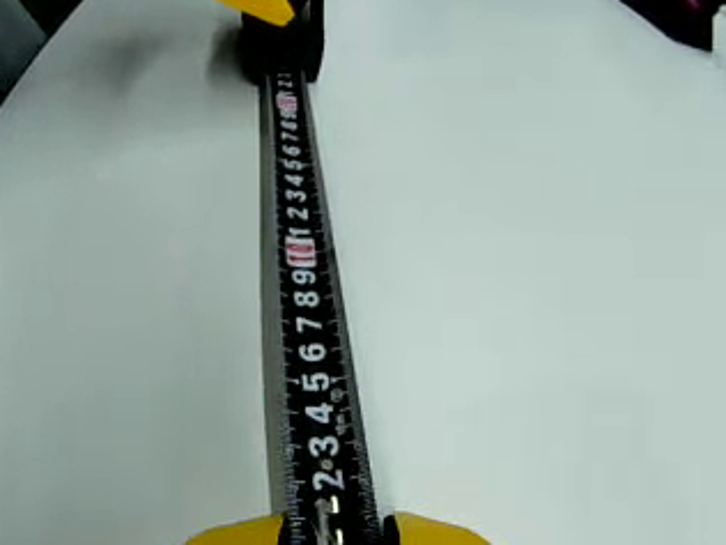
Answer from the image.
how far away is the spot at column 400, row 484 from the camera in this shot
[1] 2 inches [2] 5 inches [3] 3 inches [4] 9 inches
[2]
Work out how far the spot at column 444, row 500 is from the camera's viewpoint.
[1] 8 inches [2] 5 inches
[2]
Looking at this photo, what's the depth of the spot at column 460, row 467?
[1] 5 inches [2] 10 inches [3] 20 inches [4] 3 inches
[1]
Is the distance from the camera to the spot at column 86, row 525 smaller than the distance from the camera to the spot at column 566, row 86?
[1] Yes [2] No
[1]
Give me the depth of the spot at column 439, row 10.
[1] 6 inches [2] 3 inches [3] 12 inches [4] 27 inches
[3]
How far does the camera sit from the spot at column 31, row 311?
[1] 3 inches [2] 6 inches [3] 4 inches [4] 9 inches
[2]
